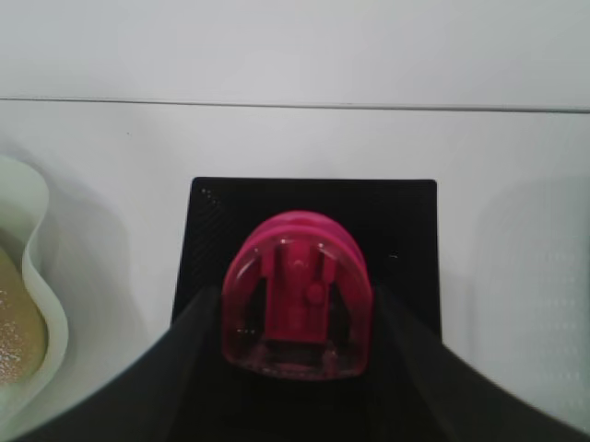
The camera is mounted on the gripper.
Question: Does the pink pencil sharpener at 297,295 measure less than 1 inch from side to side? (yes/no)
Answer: No

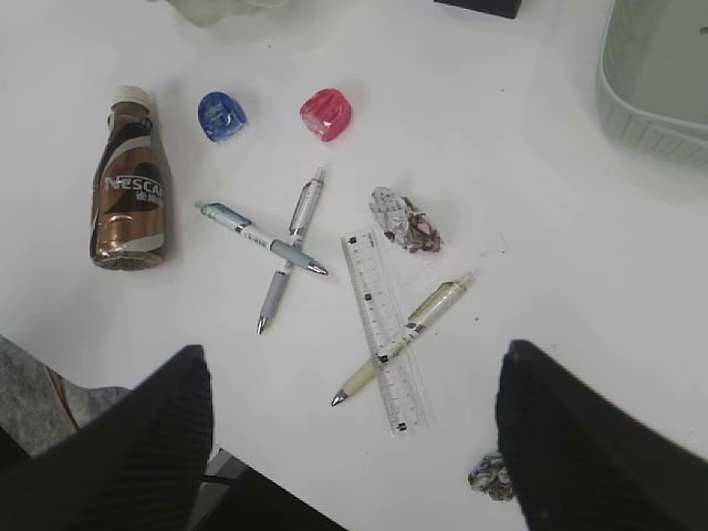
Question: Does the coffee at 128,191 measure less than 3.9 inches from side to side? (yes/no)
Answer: Yes

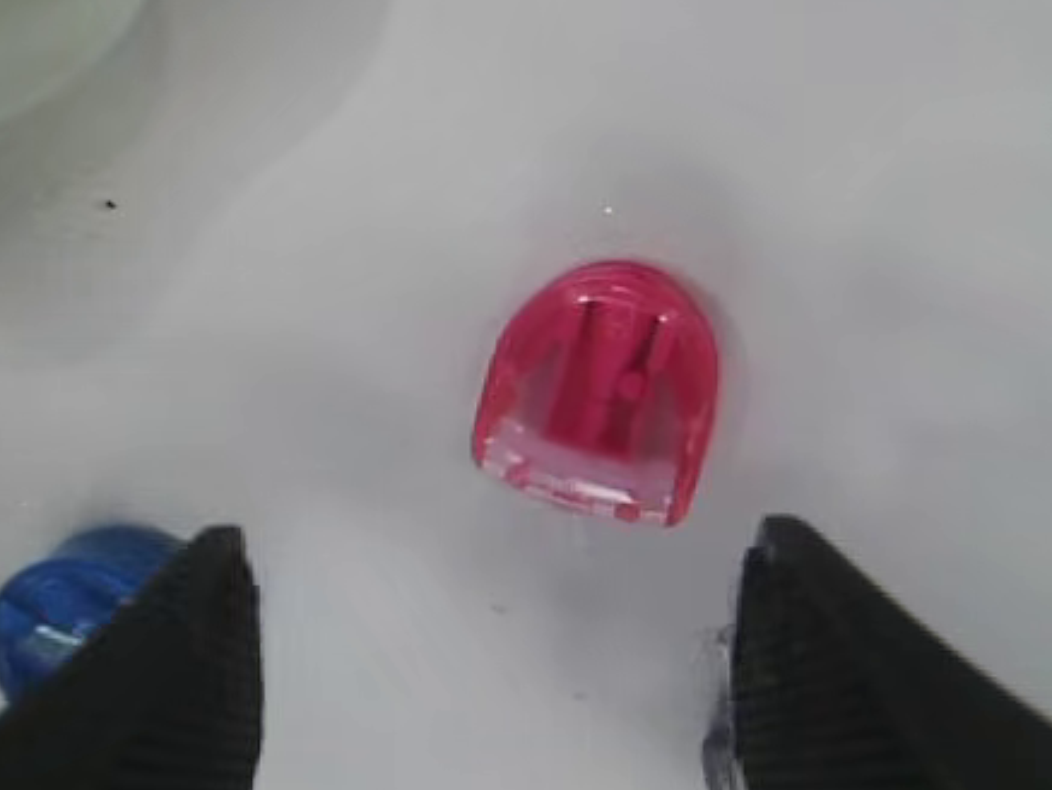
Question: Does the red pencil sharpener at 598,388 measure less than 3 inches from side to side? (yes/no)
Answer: Yes

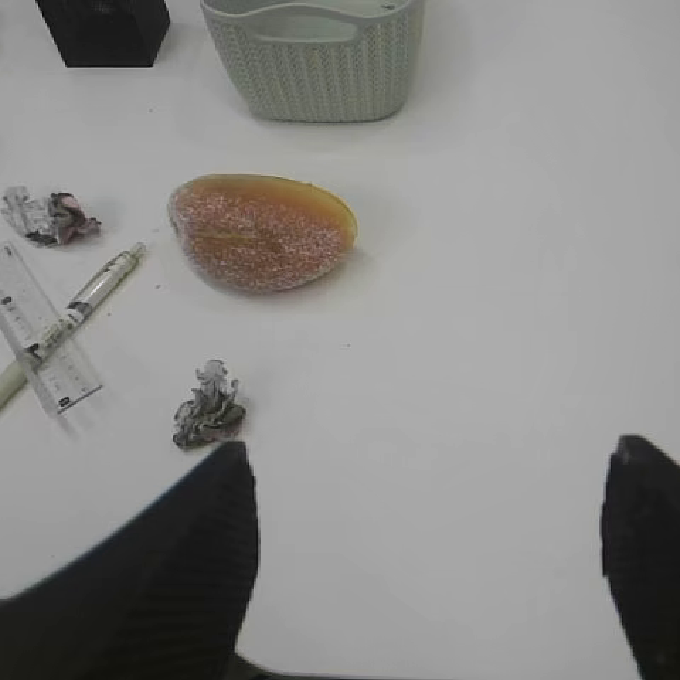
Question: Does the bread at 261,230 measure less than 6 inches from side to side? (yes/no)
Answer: Yes

